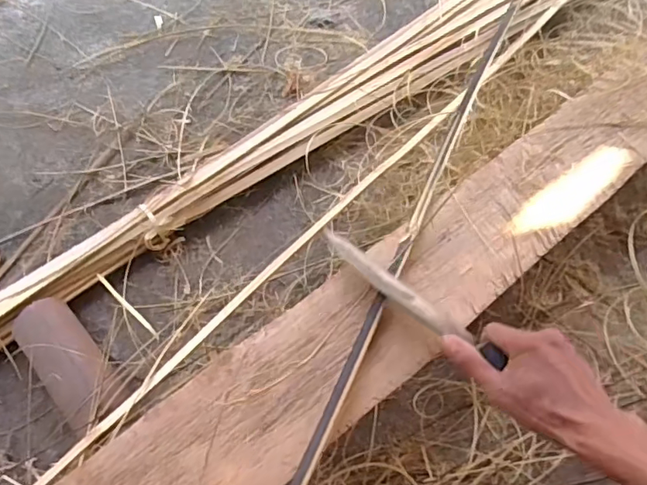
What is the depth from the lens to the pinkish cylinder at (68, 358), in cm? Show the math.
Edges: (26, 306), (101, 416)
Actual span across the view ≈ 14.7 cm
Span in pixels = sqrt((101 - 26)^2 + (416 - 306)^2) = 133 px
Focal length ≈ 540 px
Depth = focal length * actual span / span in pixels = 540 * 14.7 / 133 = 59.7 cm
